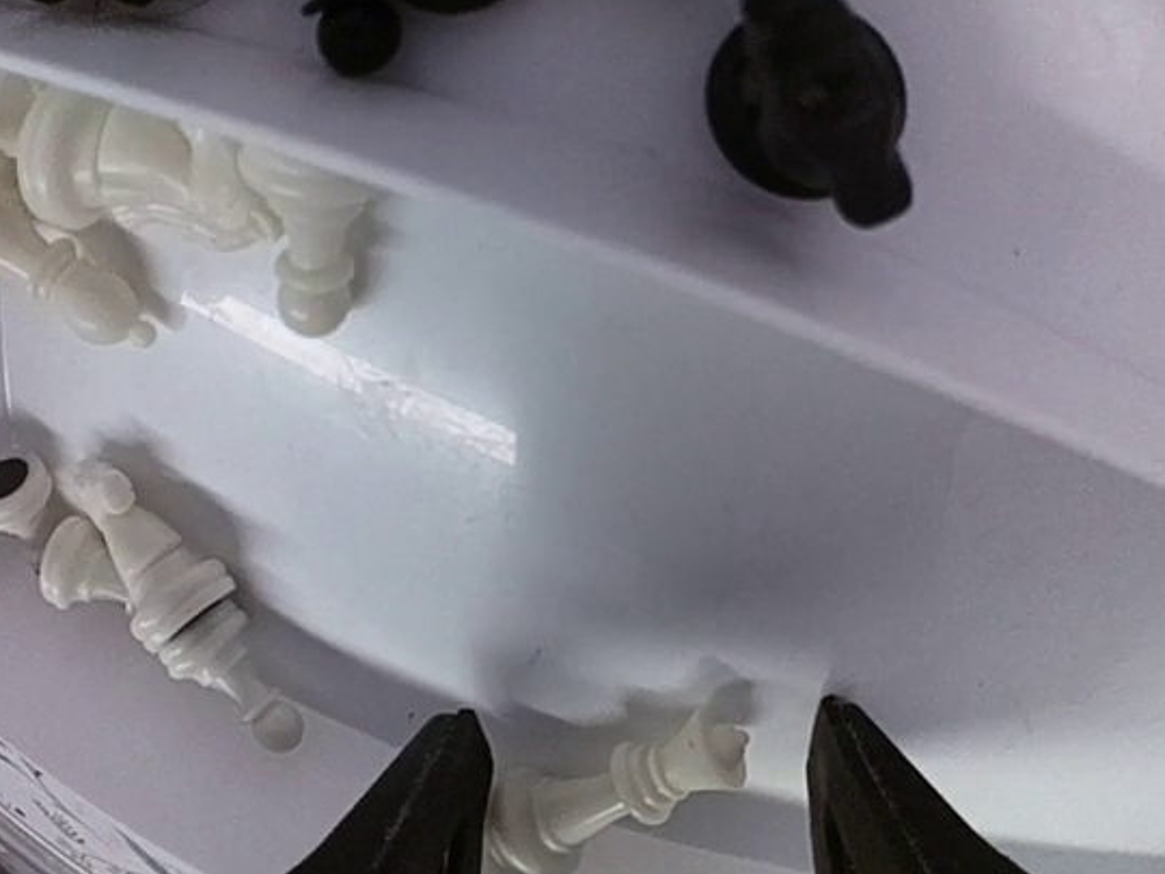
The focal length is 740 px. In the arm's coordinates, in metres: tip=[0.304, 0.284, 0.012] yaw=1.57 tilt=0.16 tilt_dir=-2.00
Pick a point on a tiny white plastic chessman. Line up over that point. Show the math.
Tiny white plastic chessman: at (540, 821)
Going straight down, the gripper lands at: (642, 745)
Error right in the picture ≈ -0.014 m
Error up in the picture ≈ -0.011 m
Picture right, in the arm's axes = (cos(yaw), sin(yaw)) = (cos(1.57), sin(1.57)) = (0.001, 1.000)
Picture up, in the arm's axes = (-sin(yaw), cos(yaw)) = (-1.000, 0.001)
Move = error right * picture right + error up * picture up = -0.014 * (0.001, 1.000) + (-0.011) * (-1.000, 0.001) = (0.011, -0.014) m
Target = tip + move = (0.304, 0.284) + (0.011, -0.014) = (0.315, 0.270) m
Distance to move = sqrt(0.011^2 + (-0.014)^2) = 0.018 m
Lined up before the move (within 0.02 m)? 0.018 < 0.02, so yes
